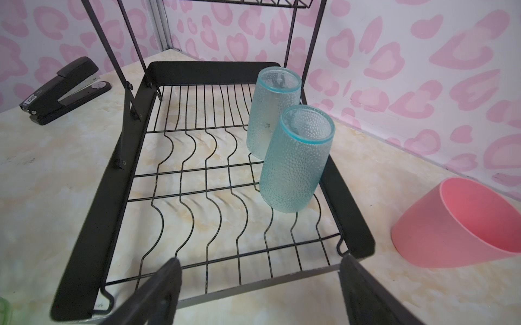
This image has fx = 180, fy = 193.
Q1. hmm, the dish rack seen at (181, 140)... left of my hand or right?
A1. Left.

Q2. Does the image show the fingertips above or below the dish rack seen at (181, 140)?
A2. Below.

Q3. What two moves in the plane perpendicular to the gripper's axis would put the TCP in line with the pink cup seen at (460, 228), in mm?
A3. 195 millimeters to the right / 43 millimeters down.

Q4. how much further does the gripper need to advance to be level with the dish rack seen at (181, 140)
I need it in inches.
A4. About 9.5 inches.

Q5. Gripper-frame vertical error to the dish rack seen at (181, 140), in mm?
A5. 22 millimeters down.

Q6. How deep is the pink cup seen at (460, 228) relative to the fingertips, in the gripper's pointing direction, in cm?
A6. About 6.6 centimeters.

